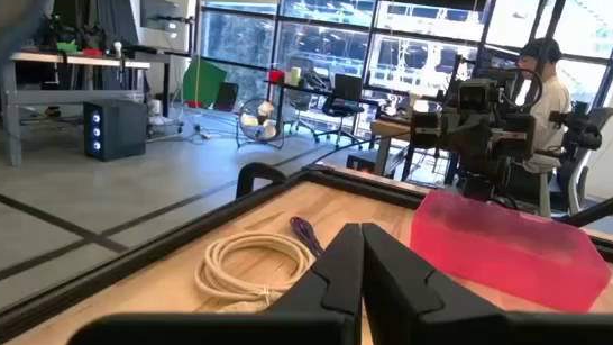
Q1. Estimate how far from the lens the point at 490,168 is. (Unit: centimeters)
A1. 65.1 cm

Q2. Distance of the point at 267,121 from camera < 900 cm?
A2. Yes

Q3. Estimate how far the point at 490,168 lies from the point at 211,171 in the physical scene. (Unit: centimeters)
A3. 313.0 cm

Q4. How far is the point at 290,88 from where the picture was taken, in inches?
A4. 184.2 in

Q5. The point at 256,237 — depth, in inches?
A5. 20.0 in

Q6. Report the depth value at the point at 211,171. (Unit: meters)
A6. 3.526 m

